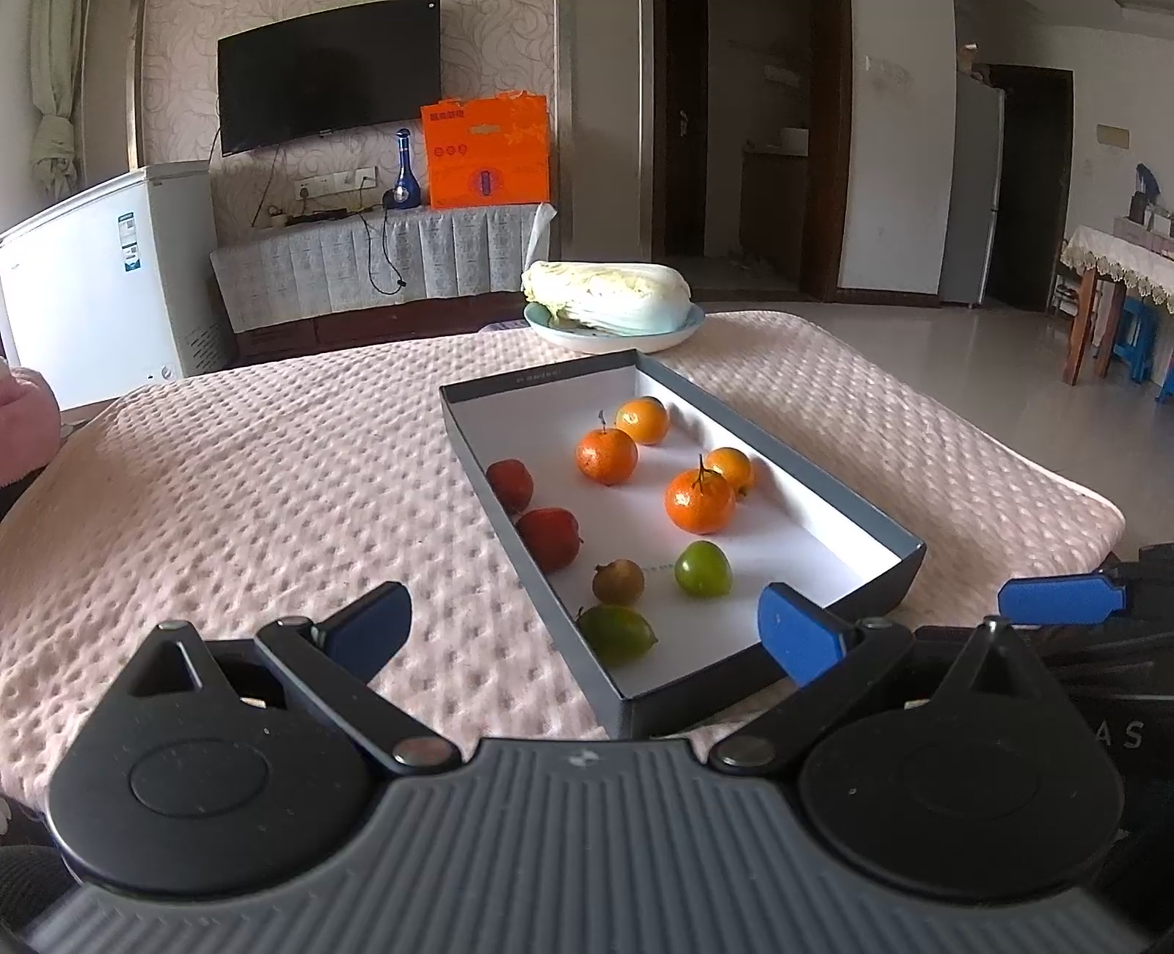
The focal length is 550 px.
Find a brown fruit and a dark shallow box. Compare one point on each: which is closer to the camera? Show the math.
Brown fruit: at (618, 582), depth: about 25.5 cm
Dark shallow box: at (830, 485), depth: about 28.9 cm
Depths: 25.5 < 28.9
Closer: brown fruit
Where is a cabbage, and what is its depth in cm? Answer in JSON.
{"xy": [610, 298], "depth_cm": 56.5}
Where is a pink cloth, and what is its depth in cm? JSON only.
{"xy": [257, 485], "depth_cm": 36.6}
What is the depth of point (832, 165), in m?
2.228
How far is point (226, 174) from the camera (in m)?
1.664
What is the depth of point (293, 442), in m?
0.422
